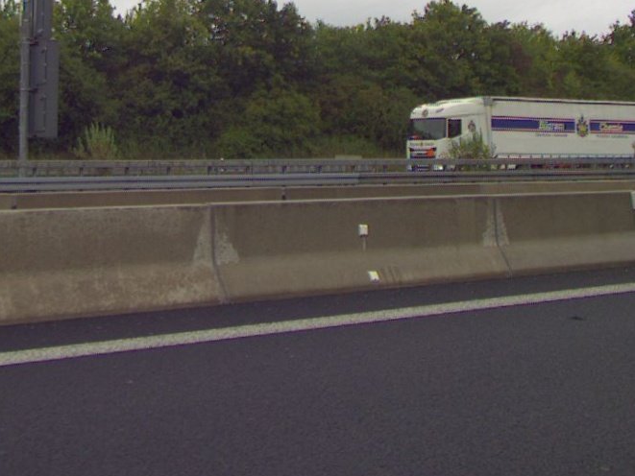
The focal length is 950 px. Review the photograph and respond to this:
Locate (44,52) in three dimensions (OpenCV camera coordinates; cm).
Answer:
(-703, -458, 2350)

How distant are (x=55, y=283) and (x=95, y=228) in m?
0.56

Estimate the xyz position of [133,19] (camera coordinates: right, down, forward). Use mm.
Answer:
(-12909, -14656, 64469)

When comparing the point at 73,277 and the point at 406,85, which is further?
the point at 406,85

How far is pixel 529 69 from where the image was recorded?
78.3m

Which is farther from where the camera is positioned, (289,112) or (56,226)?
(289,112)

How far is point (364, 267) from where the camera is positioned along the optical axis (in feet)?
29.1

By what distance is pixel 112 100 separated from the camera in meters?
58.1

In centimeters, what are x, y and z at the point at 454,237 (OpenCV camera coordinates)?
(135, -3, 1001)

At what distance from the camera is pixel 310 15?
74895mm

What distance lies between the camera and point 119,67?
6019 cm

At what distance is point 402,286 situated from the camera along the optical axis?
28.6ft

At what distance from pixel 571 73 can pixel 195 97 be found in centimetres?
3352

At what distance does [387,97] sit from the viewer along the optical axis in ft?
227

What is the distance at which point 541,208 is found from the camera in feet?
35.7

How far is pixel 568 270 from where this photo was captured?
33.7 feet

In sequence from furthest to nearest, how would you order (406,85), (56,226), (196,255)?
(406,85), (196,255), (56,226)

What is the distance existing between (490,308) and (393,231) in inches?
67.8

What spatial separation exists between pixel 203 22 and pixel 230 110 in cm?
623

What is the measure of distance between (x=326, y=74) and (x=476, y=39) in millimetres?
13454

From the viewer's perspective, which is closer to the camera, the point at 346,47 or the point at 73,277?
the point at 73,277

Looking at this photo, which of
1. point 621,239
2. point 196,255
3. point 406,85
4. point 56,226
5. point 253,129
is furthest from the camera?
point 406,85

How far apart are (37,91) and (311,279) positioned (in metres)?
17.2
